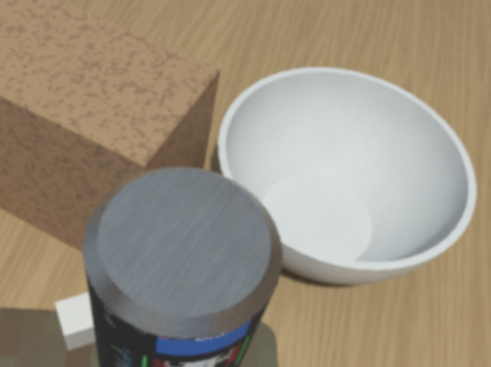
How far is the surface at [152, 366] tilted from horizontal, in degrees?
90 degrees
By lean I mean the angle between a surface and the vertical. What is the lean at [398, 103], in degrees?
7 degrees
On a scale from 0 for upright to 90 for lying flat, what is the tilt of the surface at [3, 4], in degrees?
90 degrees
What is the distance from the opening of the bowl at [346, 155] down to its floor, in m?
0.05 m
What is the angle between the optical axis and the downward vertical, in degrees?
39 degrees
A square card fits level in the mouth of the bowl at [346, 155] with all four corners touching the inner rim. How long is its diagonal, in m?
0.12 m
